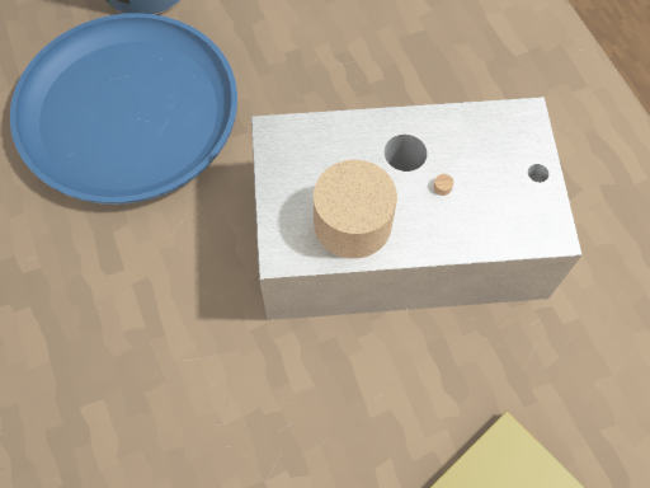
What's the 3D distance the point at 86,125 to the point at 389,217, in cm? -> 27.0
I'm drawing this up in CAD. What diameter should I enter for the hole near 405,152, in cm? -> 2.7
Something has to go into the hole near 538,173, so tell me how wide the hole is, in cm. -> 1.3
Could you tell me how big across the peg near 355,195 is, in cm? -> 4.7
